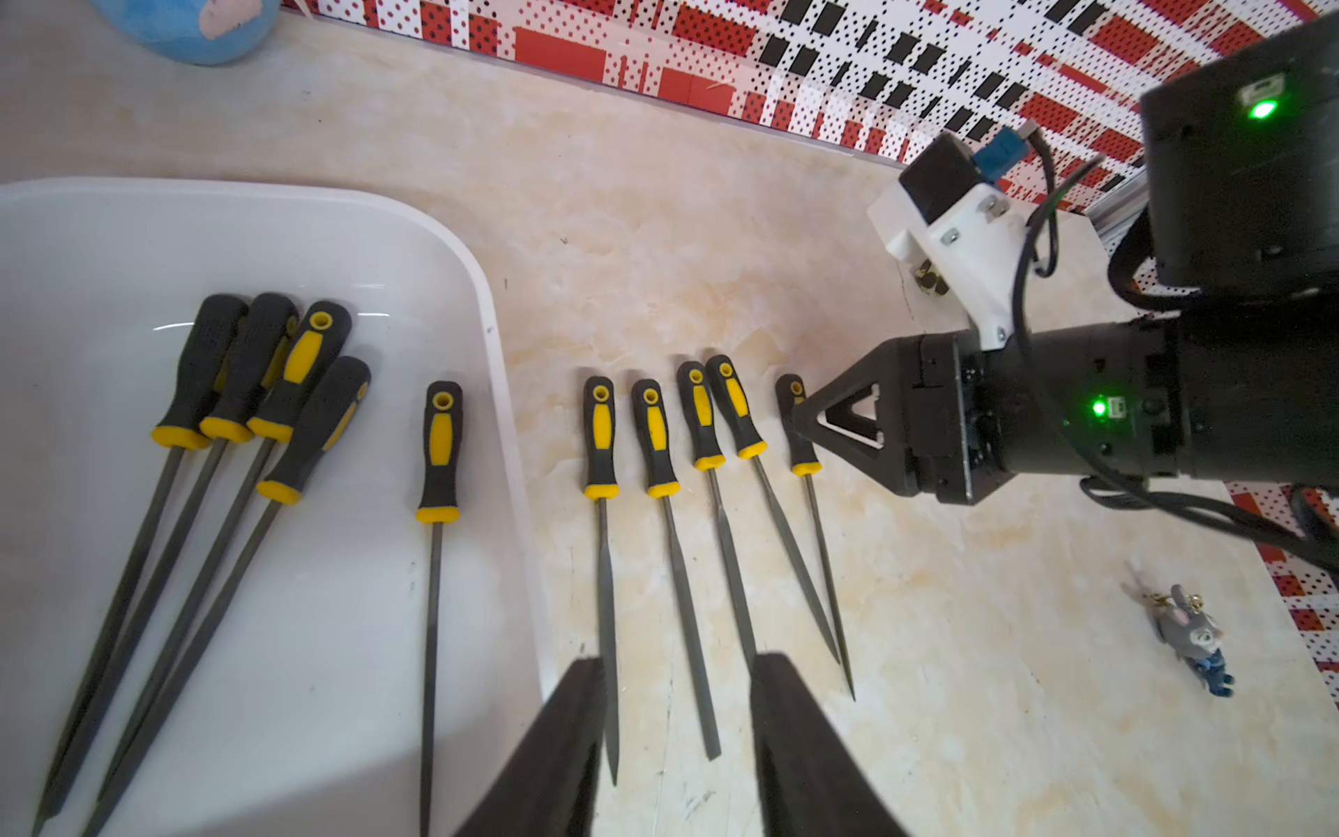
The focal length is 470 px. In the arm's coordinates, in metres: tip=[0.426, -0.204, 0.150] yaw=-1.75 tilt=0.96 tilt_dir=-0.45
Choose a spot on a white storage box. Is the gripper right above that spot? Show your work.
White storage box: pixel (146, 231)
Where the gripper would land: (568, 665)
Error right in the image ~ -0.173 m
Error up in the image ~ 0.134 m
Image right, in the arm's axes = (cos(yaw), sin(yaw)) = (cos(-1.75), sin(-1.75)) = (-0.178, -0.984)
Image up, in the arm's axes = (-sin(yaw), cos(yaw)) = (0.984, -0.178)
Move = error right * image right + error up * image up = -0.173 * (-0.178, -0.984) + 0.134 * (0.984, -0.178) = (0.163, 0.146) m
Goal = tip + move = (0.426, -0.204) + (0.163, 0.146) = (0.589, -0.058) m
Distance to move = sqrt(0.163**2 + 0.146**2) = 0.219 m
Lined up (within 0.02 m)? 0.219 >= 0.02, so no
